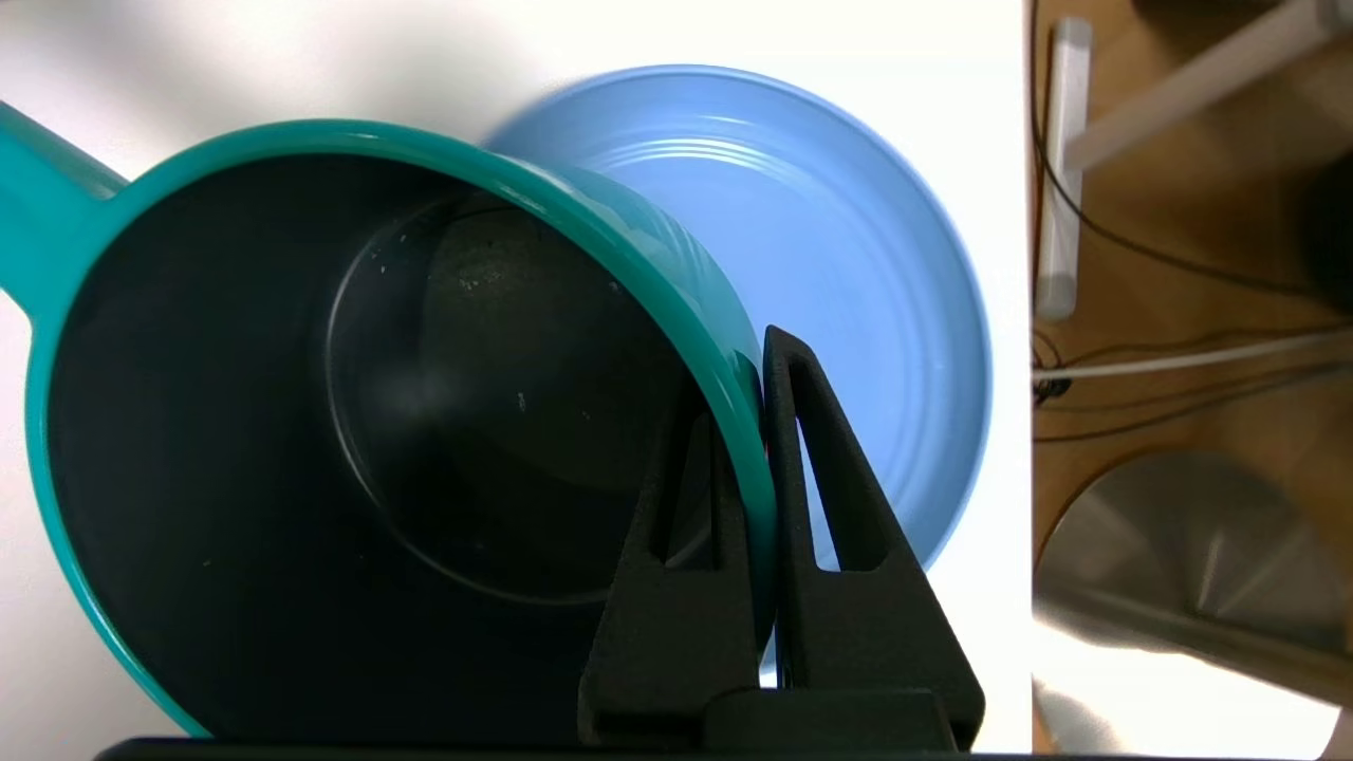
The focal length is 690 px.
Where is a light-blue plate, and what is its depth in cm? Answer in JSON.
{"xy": [876, 316], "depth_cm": 25.5}
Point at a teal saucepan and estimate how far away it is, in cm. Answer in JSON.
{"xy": [318, 444], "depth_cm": 11.1}
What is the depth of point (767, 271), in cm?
25.6
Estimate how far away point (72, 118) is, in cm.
22.8
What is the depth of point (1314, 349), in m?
1.162
